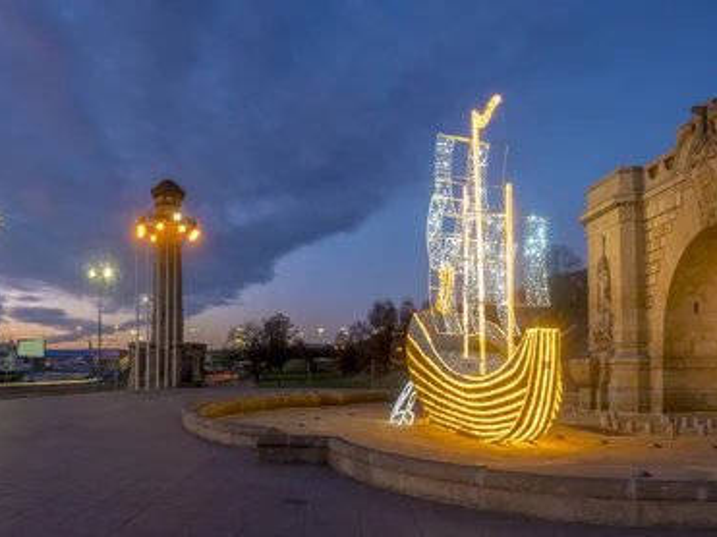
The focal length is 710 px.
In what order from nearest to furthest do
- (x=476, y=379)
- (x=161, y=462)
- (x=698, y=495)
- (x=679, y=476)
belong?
1. (x=698, y=495)
2. (x=679, y=476)
3. (x=161, y=462)
4. (x=476, y=379)

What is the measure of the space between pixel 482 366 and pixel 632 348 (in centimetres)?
731

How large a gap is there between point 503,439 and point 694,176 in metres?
9.50

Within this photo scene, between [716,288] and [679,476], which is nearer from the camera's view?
[679,476]

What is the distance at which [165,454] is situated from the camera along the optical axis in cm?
1326

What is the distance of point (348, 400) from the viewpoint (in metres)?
27.0

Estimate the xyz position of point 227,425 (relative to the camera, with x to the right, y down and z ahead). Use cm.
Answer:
(-275, 329, 1484)

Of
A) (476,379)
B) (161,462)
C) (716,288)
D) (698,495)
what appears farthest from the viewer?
(716,288)

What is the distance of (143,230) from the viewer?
34554mm

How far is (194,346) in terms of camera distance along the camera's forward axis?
4085 cm

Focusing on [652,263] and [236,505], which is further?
[652,263]

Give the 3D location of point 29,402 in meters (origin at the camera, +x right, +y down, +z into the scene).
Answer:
(-13.20, 5.40, 28.18)

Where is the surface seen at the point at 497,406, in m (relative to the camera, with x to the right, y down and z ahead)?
(2.67, 2.66, 13.88)

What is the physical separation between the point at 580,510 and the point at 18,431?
553 inches

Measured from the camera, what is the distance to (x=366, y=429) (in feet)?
57.3

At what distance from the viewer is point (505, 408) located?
13.6m

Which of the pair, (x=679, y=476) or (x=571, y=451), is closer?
(x=679, y=476)

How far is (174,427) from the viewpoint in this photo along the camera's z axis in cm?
1808

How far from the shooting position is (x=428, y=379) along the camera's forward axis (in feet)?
56.7

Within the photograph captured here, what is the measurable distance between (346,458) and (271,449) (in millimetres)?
1733

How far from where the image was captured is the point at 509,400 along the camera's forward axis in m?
13.5

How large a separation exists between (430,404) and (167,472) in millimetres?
7450

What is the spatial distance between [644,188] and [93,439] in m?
17.0
